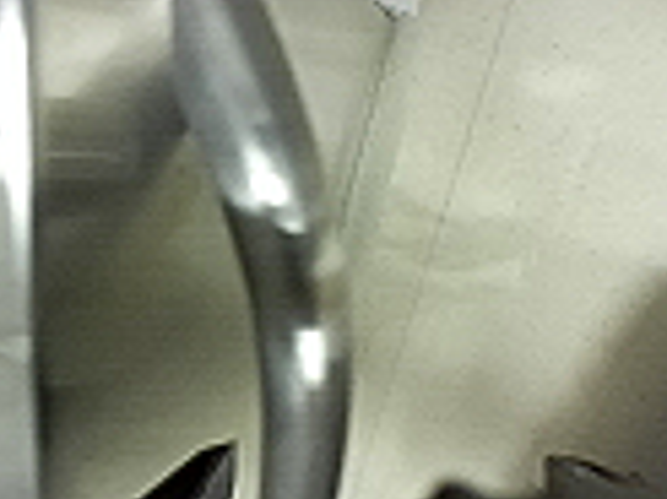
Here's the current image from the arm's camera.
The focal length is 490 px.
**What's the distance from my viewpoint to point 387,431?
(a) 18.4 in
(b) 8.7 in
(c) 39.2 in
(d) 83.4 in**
c

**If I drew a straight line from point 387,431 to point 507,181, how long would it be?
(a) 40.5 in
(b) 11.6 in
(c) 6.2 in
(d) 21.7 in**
d

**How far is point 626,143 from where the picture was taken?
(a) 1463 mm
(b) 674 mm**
b

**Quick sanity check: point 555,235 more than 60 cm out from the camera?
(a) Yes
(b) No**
a

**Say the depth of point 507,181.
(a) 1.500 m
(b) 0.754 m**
b

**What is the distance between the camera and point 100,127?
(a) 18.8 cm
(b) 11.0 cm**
a

